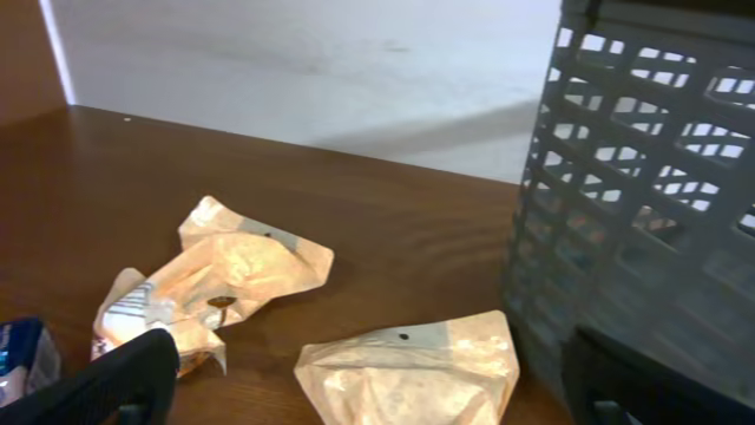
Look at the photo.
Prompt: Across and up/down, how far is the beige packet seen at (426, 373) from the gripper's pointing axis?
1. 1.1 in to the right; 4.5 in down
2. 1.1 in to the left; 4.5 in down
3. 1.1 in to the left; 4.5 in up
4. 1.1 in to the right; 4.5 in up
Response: 1

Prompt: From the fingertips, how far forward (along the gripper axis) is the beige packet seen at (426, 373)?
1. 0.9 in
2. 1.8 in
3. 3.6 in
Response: 3

